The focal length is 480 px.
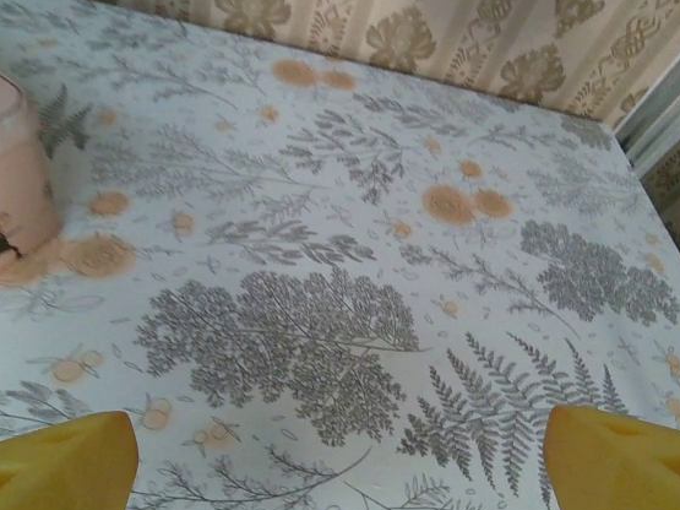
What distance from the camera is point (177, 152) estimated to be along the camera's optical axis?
326 millimetres

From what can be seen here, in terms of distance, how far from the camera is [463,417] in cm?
26.2

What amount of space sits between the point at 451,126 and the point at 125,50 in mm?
282

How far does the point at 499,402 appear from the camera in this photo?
0.27m

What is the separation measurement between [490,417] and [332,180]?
0.19m

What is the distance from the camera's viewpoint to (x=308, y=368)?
0.839 ft

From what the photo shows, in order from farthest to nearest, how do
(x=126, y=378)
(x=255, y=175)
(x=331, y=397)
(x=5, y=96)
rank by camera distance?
1. (x=255, y=175)
2. (x=331, y=397)
3. (x=126, y=378)
4. (x=5, y=96)

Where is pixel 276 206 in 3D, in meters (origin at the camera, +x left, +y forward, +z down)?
(0.043, 0.320, -0.032)

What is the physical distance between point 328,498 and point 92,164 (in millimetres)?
242

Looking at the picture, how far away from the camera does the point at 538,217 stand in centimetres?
38.6

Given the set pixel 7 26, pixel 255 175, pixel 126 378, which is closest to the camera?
pixel 126 378

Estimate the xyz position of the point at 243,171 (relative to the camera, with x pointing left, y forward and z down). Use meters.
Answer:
(0.067, 0.332, -0.058)

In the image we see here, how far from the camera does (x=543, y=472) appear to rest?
0.834ft

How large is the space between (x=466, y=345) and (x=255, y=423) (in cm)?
13.5

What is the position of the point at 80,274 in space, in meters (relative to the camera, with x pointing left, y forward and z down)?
(0.140, 0.255, 0.010)

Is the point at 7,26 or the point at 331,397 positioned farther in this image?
the point at 7,26

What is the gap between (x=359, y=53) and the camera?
1.518ft

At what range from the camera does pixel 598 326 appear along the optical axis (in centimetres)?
32.9

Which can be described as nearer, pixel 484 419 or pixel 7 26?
pixel 484 419

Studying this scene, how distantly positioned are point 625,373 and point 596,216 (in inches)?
5.91

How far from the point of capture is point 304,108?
1.290ft

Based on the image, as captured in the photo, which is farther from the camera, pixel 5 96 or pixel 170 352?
pixel 170 352

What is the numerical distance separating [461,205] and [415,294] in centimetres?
10.1
